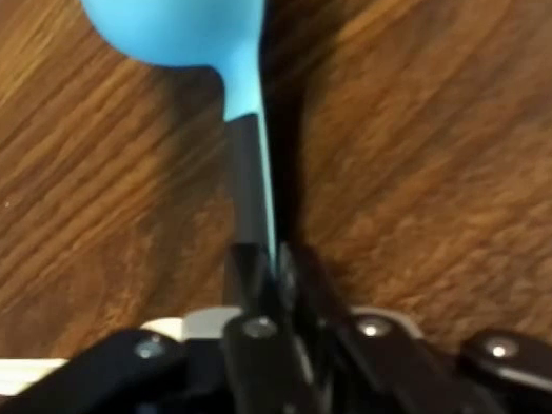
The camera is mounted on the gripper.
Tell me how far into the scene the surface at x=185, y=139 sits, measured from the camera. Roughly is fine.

21 centimetres.

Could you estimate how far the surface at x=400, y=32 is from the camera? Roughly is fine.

17 centimetres.

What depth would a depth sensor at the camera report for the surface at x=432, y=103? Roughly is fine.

17 centimetres.

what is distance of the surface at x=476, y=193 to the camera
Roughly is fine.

16 centimetres.

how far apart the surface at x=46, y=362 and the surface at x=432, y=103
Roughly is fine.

14 centimetres.

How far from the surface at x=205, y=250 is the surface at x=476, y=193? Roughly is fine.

7 centimetres.

